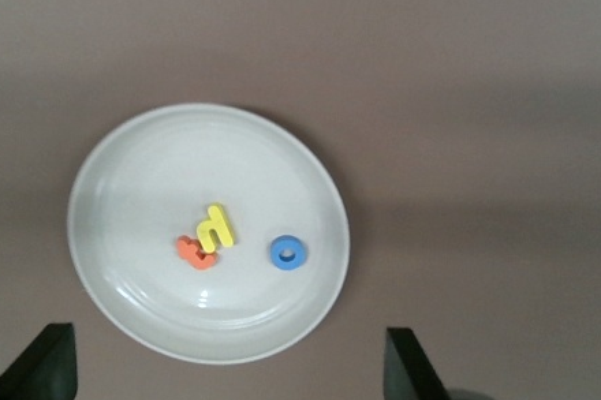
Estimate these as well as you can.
1. lateral delta fingertips to the plate at [172, 160]
[inches] Round it.
2 left
2. Self-check: in my camera frame, up or down to aim at the plate at [172, 160]?
up
3. Still short of the plate at [172, 160] after the jaws advance 4 inches straight ahead?
Yes.
